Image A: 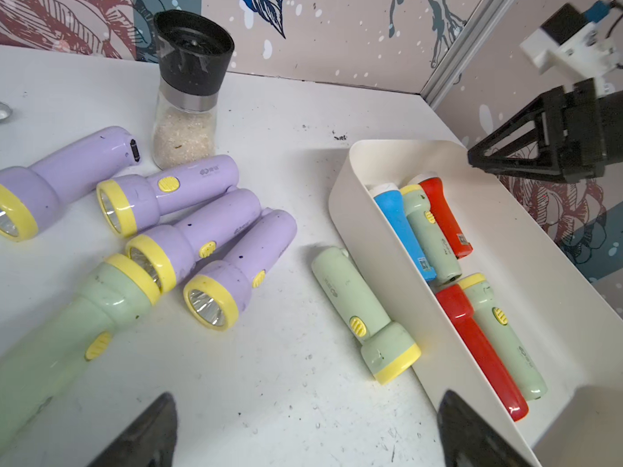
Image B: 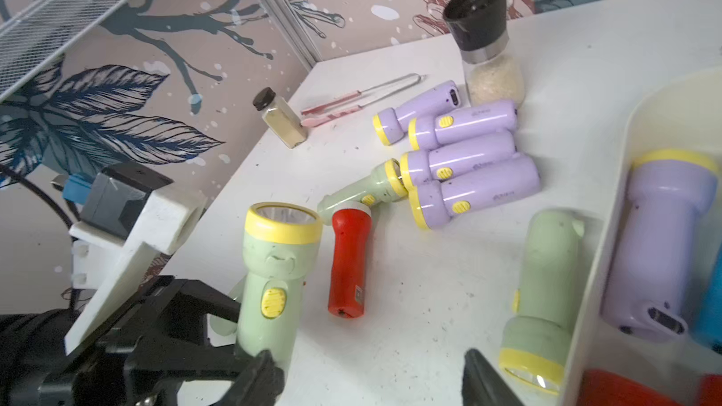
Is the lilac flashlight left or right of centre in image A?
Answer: left
